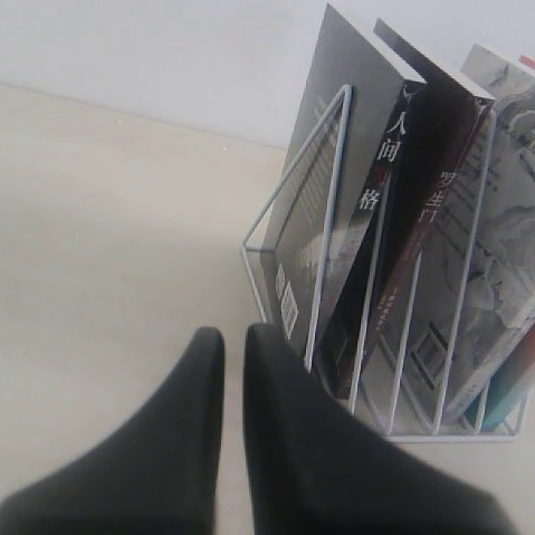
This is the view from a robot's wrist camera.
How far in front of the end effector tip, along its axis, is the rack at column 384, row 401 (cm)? 21.5
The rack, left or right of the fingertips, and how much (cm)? 10.1 to the right
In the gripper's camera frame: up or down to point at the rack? down
